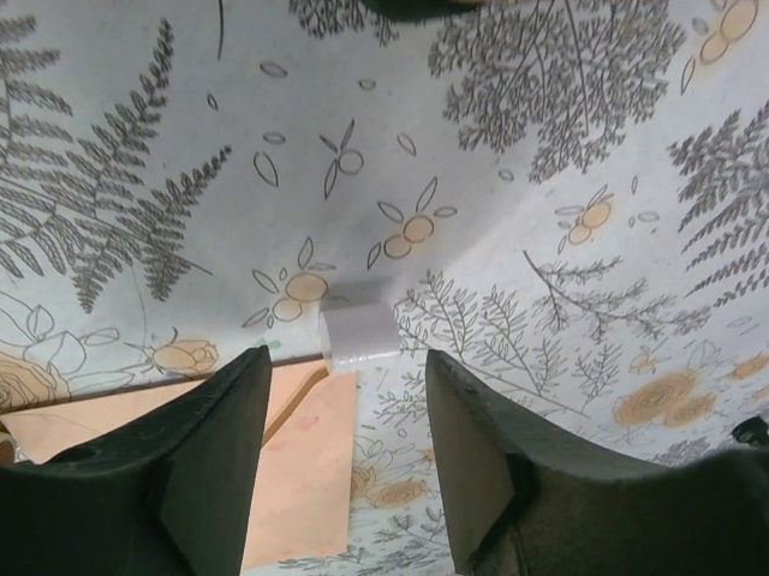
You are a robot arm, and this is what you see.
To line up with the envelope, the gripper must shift left.
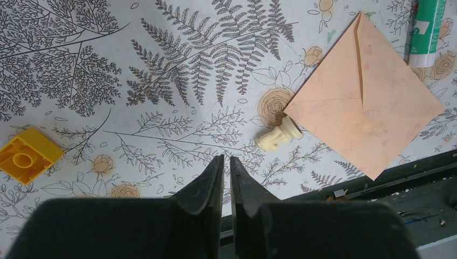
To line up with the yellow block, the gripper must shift left.
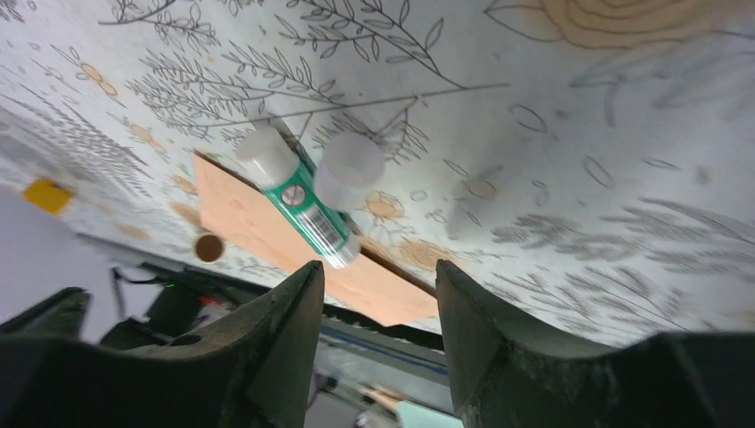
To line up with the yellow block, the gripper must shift left.
